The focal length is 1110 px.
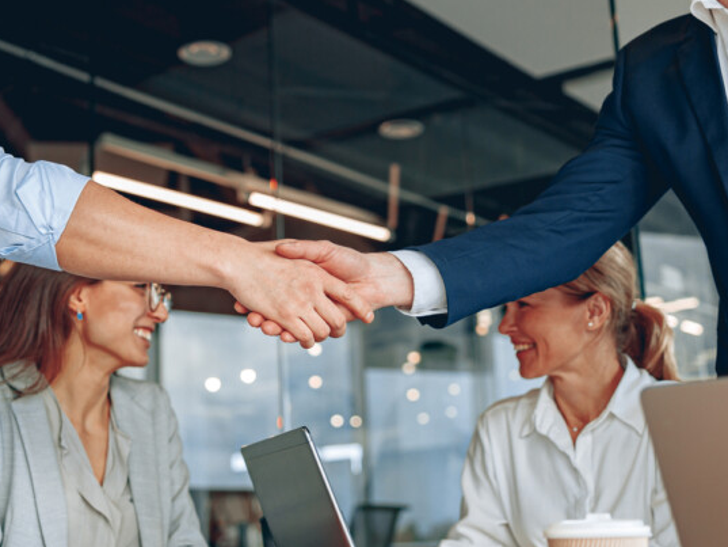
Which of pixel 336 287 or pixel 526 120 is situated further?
pixel 526 120

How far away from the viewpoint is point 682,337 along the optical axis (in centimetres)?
337

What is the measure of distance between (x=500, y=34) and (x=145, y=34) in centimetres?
179

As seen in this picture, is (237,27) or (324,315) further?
(237,27)

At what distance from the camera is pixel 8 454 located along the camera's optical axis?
211cm

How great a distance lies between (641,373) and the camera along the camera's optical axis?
2.56 m

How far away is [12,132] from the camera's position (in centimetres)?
595

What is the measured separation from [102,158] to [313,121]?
1.10 metres

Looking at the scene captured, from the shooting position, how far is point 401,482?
581cm

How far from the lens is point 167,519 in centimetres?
241

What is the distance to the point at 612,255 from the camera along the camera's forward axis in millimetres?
2656

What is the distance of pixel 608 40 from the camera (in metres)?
3.95

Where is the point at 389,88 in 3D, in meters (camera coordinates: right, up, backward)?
(0.12, 0.91, -5.46)

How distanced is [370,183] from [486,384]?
1.18 meters

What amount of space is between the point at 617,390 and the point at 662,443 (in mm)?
1601

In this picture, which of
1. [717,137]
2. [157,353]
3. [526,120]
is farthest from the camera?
[157,353]

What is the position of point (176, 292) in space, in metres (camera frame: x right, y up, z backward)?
(-1.06, -0.11, -6.17)

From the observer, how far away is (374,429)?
230 inches

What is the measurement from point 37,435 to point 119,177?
3587 millimetres

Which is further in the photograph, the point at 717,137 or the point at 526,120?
the point at 526,120

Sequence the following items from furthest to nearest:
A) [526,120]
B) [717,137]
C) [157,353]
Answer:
[157,353] → [526,120] → [717,137]

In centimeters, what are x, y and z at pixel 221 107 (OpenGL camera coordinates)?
(-74, 86, -564)

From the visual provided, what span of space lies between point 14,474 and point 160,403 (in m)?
0.54
